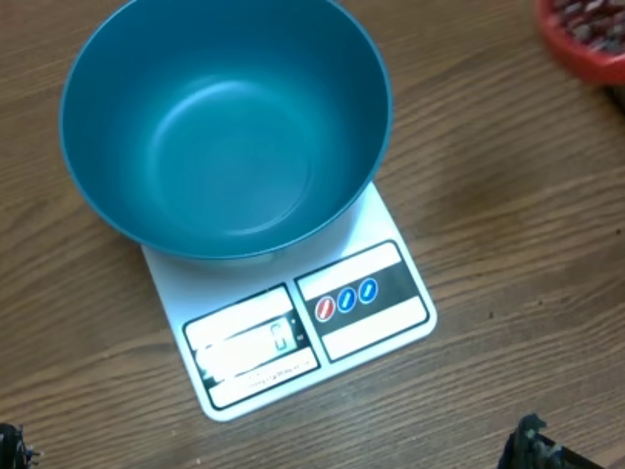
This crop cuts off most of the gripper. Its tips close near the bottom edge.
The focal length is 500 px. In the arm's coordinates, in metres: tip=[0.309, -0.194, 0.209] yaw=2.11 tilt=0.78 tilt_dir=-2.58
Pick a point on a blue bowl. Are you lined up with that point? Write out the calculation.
Blue bowl: at (227, 102)
Spot straight below the gripper: (274, 449)
Error right in the picture ≈ -0.031 m
Error up in the picture ≈ 0.209 m
Picture right, in the arm's axes = (cos(yaw), sin(yaw)) = (cos(2.11), sin(2.11)) = (-0.513, 0.858)
Picture up, in the arm's axes = (-sin(yaw), cos(yaw)) = (-0.858, -0.513)
Move = error right × picture right + error up × picture up = -0.031 × (-0.513, 0.858) + 0.209 × (-0.858, -0.513) = (-0.163, -0.134) m
Target = tip + move = (0.309, -0.194) + (-0.163, -0.134) = (0.146, -0.328) m
Length of the move = √((-0.163)² + (-0.134)²) = 0.211 m
Lined up (within 0.02 m)? 0.211 ≥ 0.02, so no
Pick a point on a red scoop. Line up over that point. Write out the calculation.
Red scoop: at (599, 68)
Spot straight below the gripper: (274, 449)
Error right in the picture ≈ 0.134 m
Error up in the picture ≈ 0.150 m
Picture right, in the arm's axes = (cos(yaw), sin(yaw)) = (cos(2.11), sin(2.11)) = (-0.513, 0.858)
Picture up, in the arm's axes = (-sin(yaw), cos(yaw)) = (-0.858, -0.513)
Move = error right × picture right + error up × picture up = 0.134 × (-0.513, 0.858) + 0.150 × (-0.858, -0.513) = (-0.197, 0.038) m
Target = tip + move = (0.309, -0.194) + (-0.197, 0.038) = (0.112, -0.156) m
Length of the move = √((-0.197)² + 0.038²) = 0.201 m
Lined up before the move (within 0.02 m)? 0.201 ≥ 0.02, so no
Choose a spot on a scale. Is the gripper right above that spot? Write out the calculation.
Scale: at (291, 314)
Spot straight below the gripper: (274, 449)
Error right in the picture ≈ 0.010 m
Error up in the picture ≈ 0.077 m
Picture right, in the arm's axes = (cos(yaw), sin(yaw)) = (cos(2.11), sin(2.11)) = (-0.513, 0.858)
Picture up, in the arm's axes = (-sin(yaw), cos(yaw)) = (-0.858, -0.513)
Move = error right × picture right + error up × picture up = 0.010 × (-0.513, 0.858) + 0.077 × (-0.858, -0.513) = (-0.071, -0.031) m
Target = tip + move = (0.309, -0.194) + (-0.071, -0.031) = (0.238, -0.225) m
Length of the move = √((-0.071)² + (-0.031)²) = 0.077 m
Lined up (within 0.02 m)? 0.077 ≥ 0.02, so no
